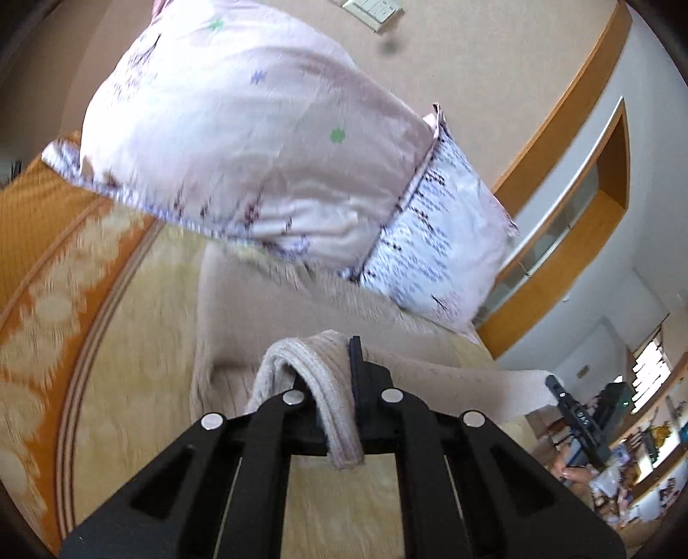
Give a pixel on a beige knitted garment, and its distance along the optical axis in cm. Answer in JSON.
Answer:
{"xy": [300, 318], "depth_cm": 31.8}

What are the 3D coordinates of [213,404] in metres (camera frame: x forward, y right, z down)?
(0.170, -0.100, 0.096)

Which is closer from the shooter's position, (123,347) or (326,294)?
(123,347)

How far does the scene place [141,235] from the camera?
0.25 meters

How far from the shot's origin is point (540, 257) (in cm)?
151.8

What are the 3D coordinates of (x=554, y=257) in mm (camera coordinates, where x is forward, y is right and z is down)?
(1432, 1508, -167)

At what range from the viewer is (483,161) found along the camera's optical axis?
55.7 cm

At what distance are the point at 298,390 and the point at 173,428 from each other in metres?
0.14

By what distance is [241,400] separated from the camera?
0.19 m

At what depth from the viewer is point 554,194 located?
0.69 metres

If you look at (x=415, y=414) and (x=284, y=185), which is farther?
(x=284, y=185)

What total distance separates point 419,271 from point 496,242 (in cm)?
27.3

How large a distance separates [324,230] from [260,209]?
0.10 metres

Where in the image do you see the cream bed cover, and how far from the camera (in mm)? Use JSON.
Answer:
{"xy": [142, 344], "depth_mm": 170}

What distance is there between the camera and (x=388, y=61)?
1.177ft

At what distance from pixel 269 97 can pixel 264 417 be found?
1.029 feet

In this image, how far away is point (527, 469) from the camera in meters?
0.04

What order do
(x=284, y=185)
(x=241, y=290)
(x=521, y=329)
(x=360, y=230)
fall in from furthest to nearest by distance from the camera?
(x=521, y=329)
(x=360, y=230)
(x=284, y=185)
(x=241, y=290)

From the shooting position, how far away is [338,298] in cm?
41.4
